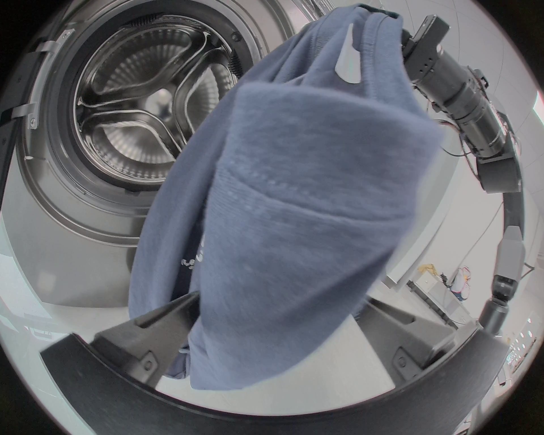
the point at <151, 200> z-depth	0.19 metres
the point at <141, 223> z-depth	0.19 metres
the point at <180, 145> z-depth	0.39 metres
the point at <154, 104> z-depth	0.27 metres
